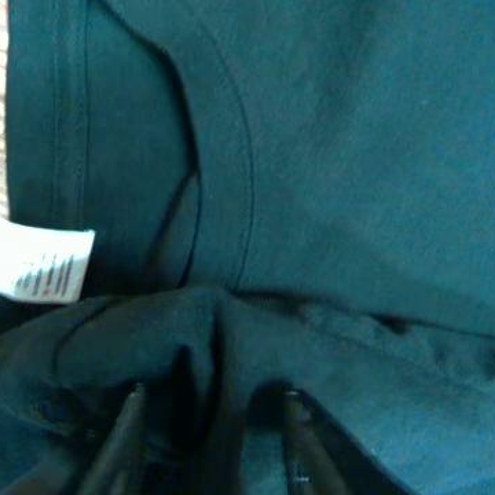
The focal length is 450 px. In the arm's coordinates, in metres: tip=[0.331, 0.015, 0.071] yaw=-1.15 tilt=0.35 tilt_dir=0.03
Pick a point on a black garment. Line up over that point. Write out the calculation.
Black garment: pixel (351, 171)
Where the gripper would land: (200, 361)
Offset right in the image ≈ 0.057 m
Offset up in the image ≈ 0.052 m
Image right, in the arm's axes = (cos(yaw), sin(yaw)) = (cos(-1.15), sin(-1.15)) = (0.408, -0.913)
Image up, in the arm's axes = (-sin(yaw), cos(yaw)) = (0.913, 0.408)
Move = offset right × image right + offset up × image up = 0.057 × (0.408, -0.913) + 0.052 × (0.913, 0.408) = (0.071, -0.031) m
New position = tip + move = (0.331, 0.015) + (0.071, -0.031) = (0.402, -0.016) m
Distance to move = √(0.071² + (-0.031)²) = 0.077 m
Already lined up (within 0.02 m)? 0.077 ≥ 0.02, so no
